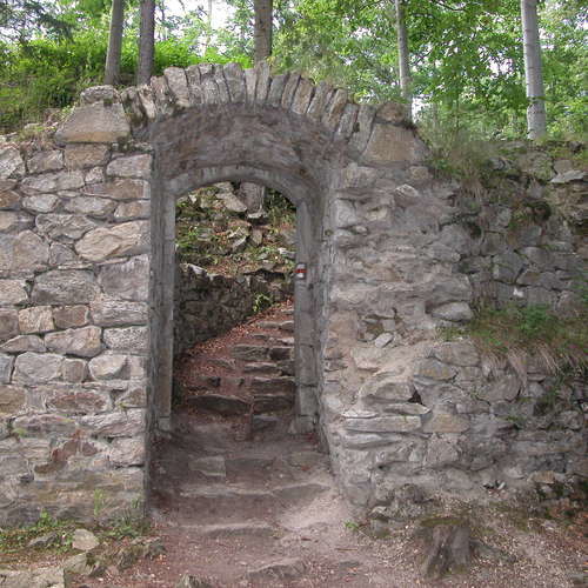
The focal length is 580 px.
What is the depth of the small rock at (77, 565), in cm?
323.8
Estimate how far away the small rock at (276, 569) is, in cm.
347.5
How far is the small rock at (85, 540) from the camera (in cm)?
353.9
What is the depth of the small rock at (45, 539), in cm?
353.9
